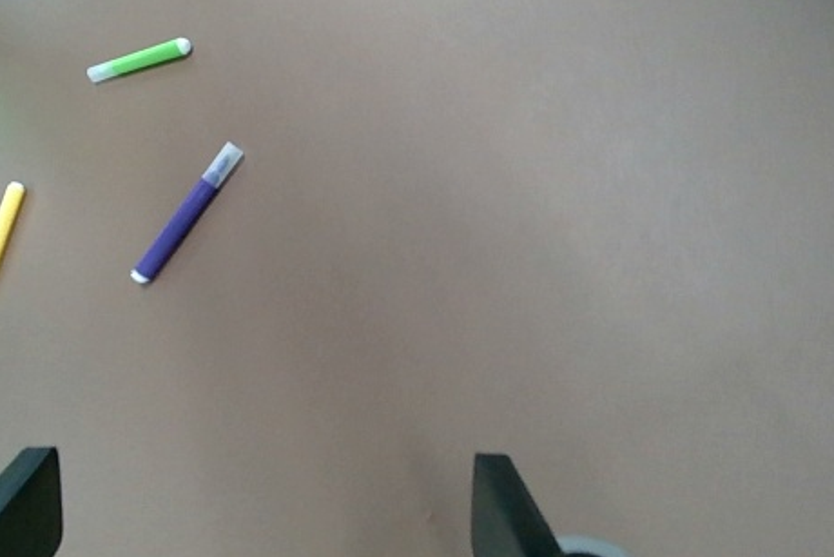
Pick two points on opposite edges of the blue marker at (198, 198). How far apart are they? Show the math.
Real size ≈ 13.2 cm
Edge pixels: (137, 282), (237, 146)
Size in the image = √((237 - 137)² + (282 - 146)²) = 169 px
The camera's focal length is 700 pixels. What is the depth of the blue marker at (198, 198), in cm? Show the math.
Distance from the camera = focal length × real size / size in the image = 700 × 13.2 / 169 = 54.7 cm
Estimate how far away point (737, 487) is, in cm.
30.3
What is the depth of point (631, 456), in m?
0.329
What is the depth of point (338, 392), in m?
0.427
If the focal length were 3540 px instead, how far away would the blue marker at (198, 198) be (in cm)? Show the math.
Distance from the camera = focal length × real size / size in the image = 3540 × 13.2 / 169 = 276.5 cm
